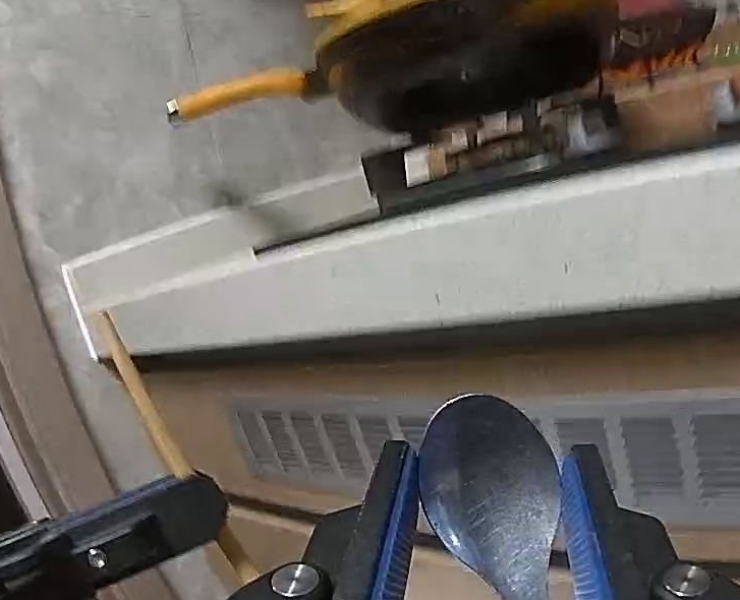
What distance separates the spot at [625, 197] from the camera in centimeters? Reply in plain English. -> I'd estimate 22.8 cm.
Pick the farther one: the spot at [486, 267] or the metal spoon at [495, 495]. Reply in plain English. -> That would be the spot at [486, 267].
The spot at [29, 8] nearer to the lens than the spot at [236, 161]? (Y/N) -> Y
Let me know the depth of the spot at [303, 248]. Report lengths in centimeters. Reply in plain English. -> Its depth is about 36.3 cm.
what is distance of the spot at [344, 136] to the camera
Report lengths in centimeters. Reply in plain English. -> The spot at [344, 136] sits about 94.7 cm away.
